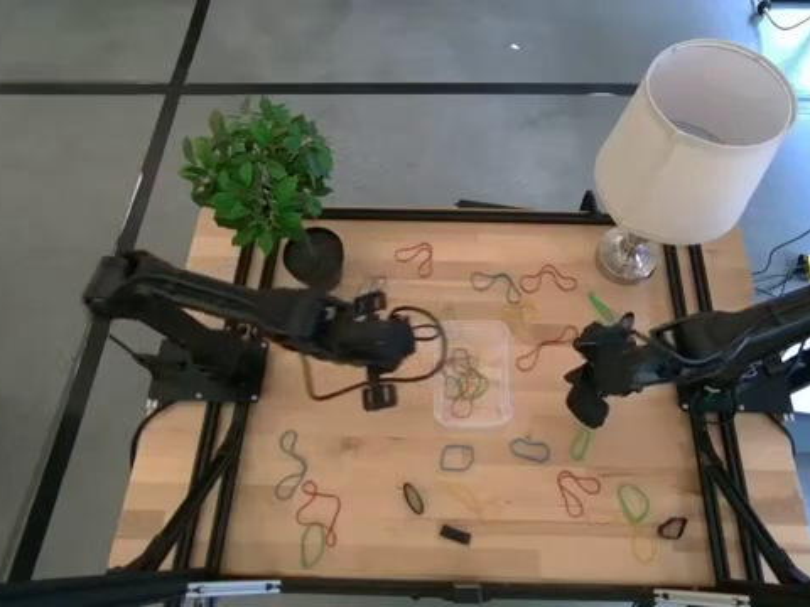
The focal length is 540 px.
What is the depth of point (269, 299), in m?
0.674
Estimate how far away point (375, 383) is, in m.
0.800
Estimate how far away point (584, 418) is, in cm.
79.2
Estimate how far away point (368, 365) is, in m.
0.803
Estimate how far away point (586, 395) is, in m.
0.786
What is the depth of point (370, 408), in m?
0.799
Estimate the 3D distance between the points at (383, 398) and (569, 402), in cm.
27.3
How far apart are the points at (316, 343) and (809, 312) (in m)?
0.632
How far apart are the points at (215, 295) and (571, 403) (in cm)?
50.6
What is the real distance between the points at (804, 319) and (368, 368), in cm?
59.4
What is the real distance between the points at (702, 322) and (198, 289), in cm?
64.0
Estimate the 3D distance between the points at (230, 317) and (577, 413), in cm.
49.9
